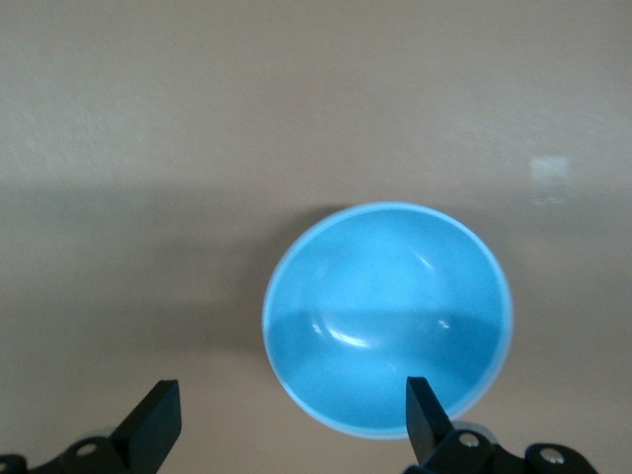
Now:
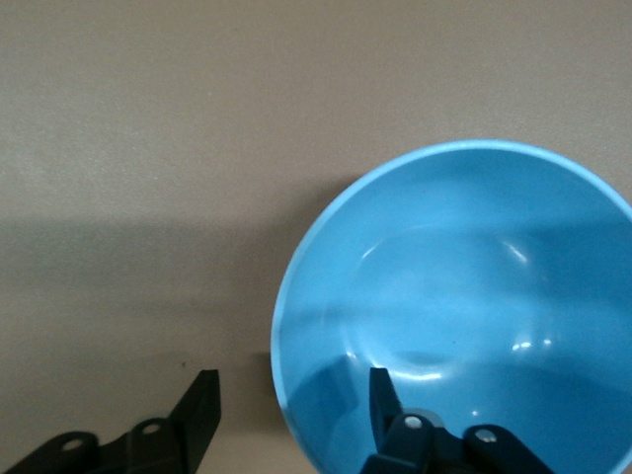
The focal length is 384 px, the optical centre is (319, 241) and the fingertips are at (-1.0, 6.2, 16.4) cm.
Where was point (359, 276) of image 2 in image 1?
[325, 272]
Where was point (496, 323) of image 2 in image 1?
[412, 303]
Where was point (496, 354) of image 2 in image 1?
[412, 324]
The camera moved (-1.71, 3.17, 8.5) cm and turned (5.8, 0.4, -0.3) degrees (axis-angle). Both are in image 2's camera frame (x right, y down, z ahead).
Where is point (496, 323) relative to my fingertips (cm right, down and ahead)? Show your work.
Same point in image 1: (412, 303)
Lens distortion: small
With the camera's turn undone = (412, 303) rotated by (-5.8, -0.4, 0.3) degrees = (411, 344)
Parallax in x = 411 - 496 = -85 px
Pixels from centre = 411 - 319 = 92 px
Depth = (focal length * move right - pixels from centre * move ahead) / parallax = (384 * (-1.71) - 92 * 8.5) / (-85) = (-656.64 - 782) / (-85) = -1438.64 / (-85) = 16.9 cm
Right of the camera = (x - centre x) * depth / focal length = (496 - 319) * 16.9 / 384 = 7.8 cm
Down from the camera = (y - centre y) * depth / focal length = (323 - 241) * 16.9 / 384 = 3.6 cm
From the fingertips = (right, down, depth) - fingertips = (7.8, 3.6, 16.9) - (-1.0, 6.2, 16.4) = (8.8, -2.6, 0.5) cm
Would closing now pinch that exact spot? no
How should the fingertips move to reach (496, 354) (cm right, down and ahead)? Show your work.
Same point in image 1: (412, 324)
Lens distortion: small
With the camera's turn undone = (412, 324) rotated by (-5.8, -0.4, 0.3) degrees = (411, 366)
Parallax in x = 411 - 496 = -85 px
Pixels from centre = 411 - 319 = 92 px
Depth = (focal length * move right - pixels from centre * move ahead) / parallax = (384 * (-1.71) - 92 * 8.5) / (-85) = (-656.64 - 782) / (-85) = -1438.64 / (-85) = 16.9 cm
Right of the camera = (x - centre x) * depth / focal length = (496 - 319) * 16.9 / 384 = 7.8 cm
Down from the camera = (y - centre y) * depth / focal length = (354 - 241) * 16.9 / 384 = 5.0 cm
From the fingertips = (right, down, depth) - fingertips = (7.8, 5.0, 16.9) - (-1.0, 6.2, 16.4) = (8.8, -1.2, 0.5) cm
Would closing now pinch that exact spot? no
